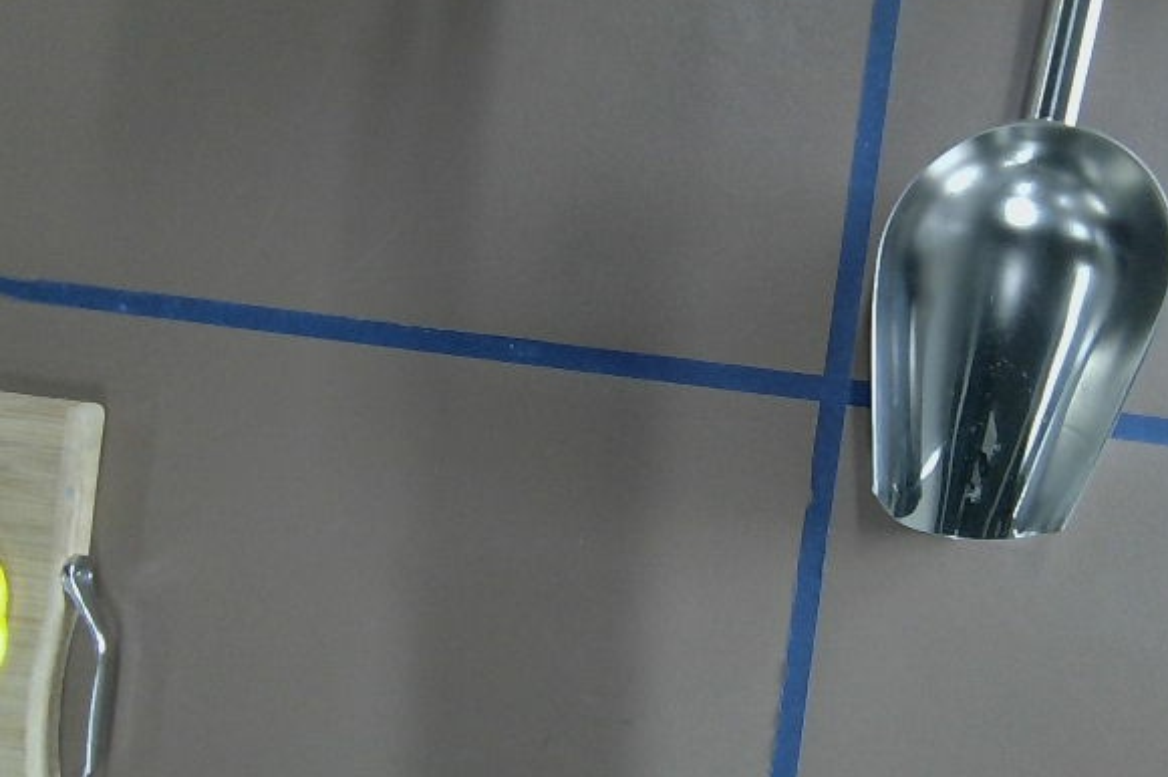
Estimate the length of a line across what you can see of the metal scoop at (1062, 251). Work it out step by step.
Actual size ≈ 9.3 cm
Edges: (900, 198), (1166, 286)
Apparent size = √((1166 − 900)² + (286 − 198)²) = 280 px
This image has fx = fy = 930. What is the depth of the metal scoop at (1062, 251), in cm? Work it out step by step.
Distance = focal length × actual size / apparent size = 930 × 9.3 / 280 = 30.9 cm
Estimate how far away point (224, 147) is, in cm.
37.6
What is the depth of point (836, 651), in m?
0.357
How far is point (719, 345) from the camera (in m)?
0.361
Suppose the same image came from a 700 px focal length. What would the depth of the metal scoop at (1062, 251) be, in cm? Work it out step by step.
Distance = focal length × actual size / apparent size = 700 × 9.3 / 280 = 23.3 cm
